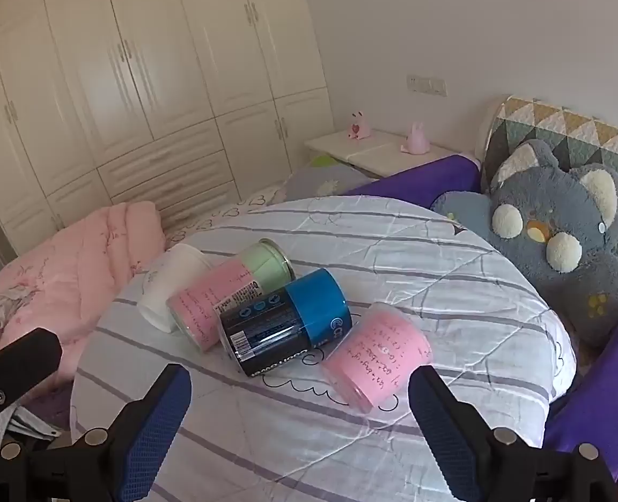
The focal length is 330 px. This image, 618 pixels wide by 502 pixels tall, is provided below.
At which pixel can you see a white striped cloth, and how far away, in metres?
[304,479], 0.197 metres

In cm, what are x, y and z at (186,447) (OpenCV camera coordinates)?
(-10.3, 16.5, 23.1)

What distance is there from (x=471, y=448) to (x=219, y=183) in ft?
7.116

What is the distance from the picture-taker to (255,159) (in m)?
2.121

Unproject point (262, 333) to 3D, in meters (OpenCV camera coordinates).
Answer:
(-0.039, 0.069, 0.270)

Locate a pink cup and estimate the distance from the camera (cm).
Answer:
[376, 355], 22.4 cm

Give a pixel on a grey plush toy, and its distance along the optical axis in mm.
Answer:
[566,248], 584 mm

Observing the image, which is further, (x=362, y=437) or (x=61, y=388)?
(x=61, y=388)

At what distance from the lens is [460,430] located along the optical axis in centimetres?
7.2

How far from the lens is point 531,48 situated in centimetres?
76.9

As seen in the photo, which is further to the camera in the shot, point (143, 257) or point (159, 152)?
point (159, 152)

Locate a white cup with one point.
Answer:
[169,286]

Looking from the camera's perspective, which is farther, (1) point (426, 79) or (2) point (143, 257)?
(1) point (426, 79)

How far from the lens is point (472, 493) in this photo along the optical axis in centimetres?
5.6

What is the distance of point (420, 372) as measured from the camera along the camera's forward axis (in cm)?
10.2

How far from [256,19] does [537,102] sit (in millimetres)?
1698

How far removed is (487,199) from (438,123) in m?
0.691

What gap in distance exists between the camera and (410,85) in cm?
141.8

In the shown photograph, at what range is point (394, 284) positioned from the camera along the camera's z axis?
360mm

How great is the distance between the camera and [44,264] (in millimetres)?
1056

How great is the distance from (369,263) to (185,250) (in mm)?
225
